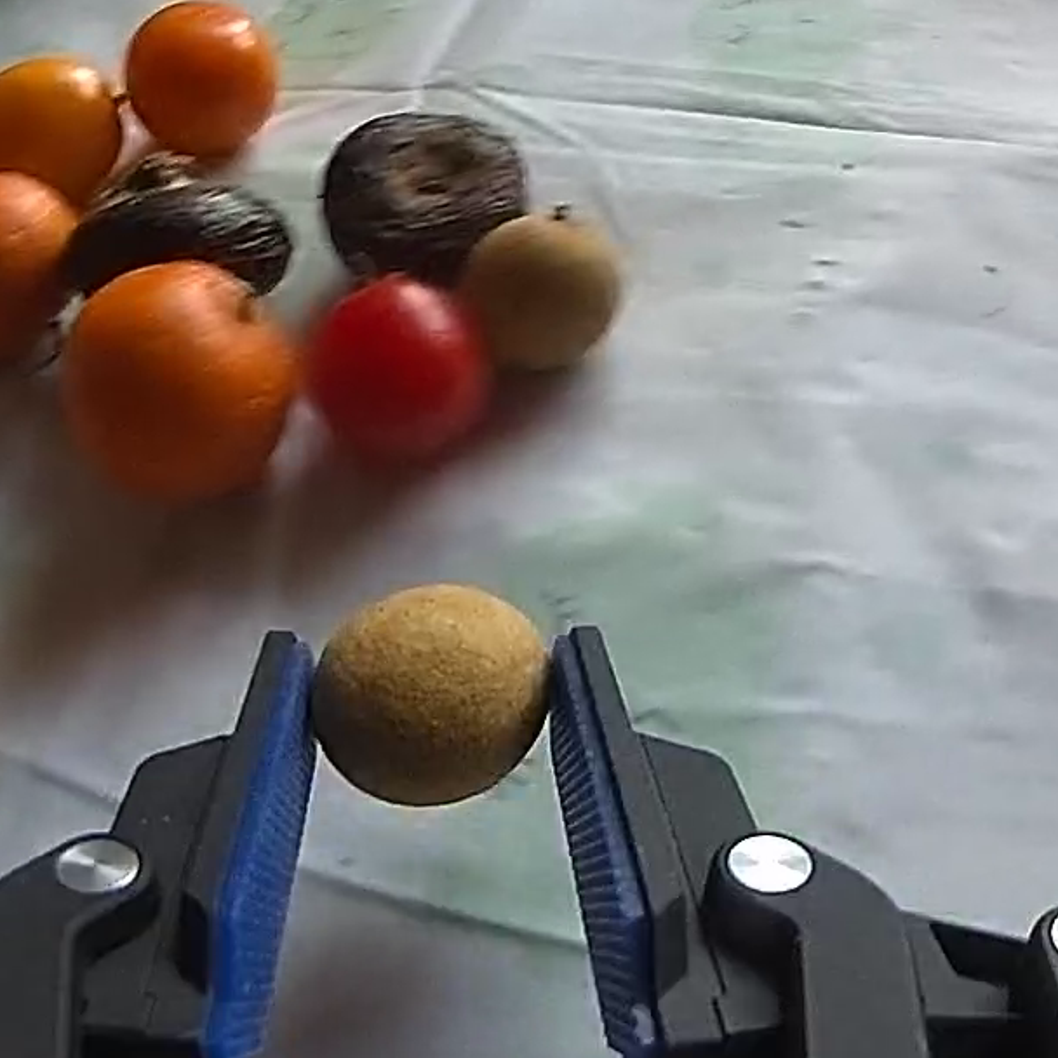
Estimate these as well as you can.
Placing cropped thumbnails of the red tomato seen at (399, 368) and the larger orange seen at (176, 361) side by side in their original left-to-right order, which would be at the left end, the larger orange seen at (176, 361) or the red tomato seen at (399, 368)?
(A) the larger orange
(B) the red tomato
A
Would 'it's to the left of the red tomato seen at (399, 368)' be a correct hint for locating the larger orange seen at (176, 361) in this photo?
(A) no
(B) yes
B
